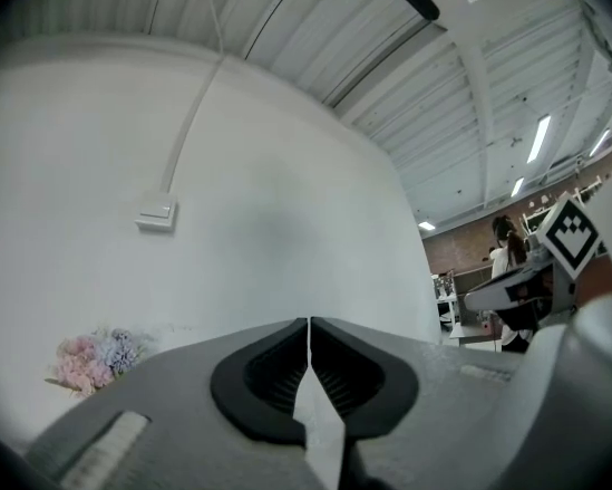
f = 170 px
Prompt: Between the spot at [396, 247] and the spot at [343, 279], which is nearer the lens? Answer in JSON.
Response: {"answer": "spot at [343, 279]"}

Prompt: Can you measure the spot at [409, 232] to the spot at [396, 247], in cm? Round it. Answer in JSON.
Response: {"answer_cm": 46}

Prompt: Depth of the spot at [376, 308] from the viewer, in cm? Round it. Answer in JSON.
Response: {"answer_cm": 75}

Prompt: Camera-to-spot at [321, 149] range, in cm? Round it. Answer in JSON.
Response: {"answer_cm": 90}

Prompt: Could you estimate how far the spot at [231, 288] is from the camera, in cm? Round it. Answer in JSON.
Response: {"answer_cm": 42}

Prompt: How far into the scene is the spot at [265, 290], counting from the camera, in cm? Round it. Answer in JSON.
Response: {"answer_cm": 47}

